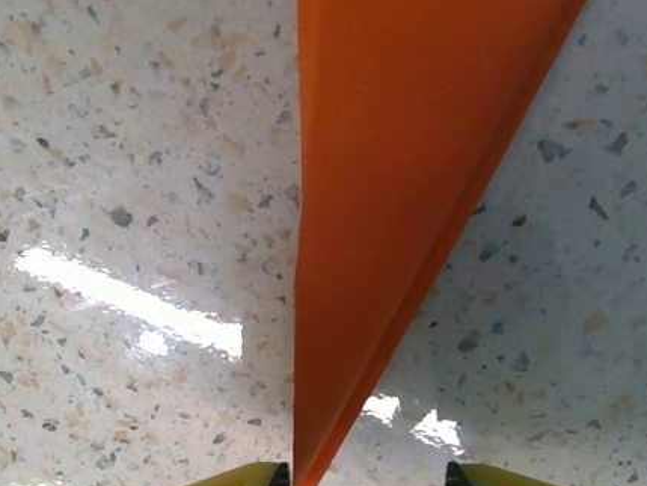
<question>Checking: how far is the spot at (539,473) from the spot at (127,385)? (Unit: inches)</question>
<answer>3.1 in.</answer>
<question>Tell me how far into the scene the spot at (145,263) sits, measured from the camera. (Unit: inches)</question>
<answer>4.1 in.</answer>
<question>dist the spot at (255,239) to the spot at (110,221)? (Unit: inches)</question>
<answer>1.0 in.</answer>
<question>Does the gap between the lens and the spot at (127,385) exceed 7 in?</question>
<answer>Nope.</answer>
<question>Depth to the spot at (110,221), please. (Unit: inches)</question>
<answer>4.1 in.</answer>
<question>What distance separates the spot at (145,263) from the spot at (551,203)? (Unit: inches)</question>
<answer>2.7 in.</answer>
<question>What's the distance from my viewpoint to the spot at (539,473)? (Unit: inches)</question>
<answer>4.1 in.</answer>
<question>distance from camera to the spot at (236,382)? (Unit: inches)</question>
<answer>4.3 in.</answer>
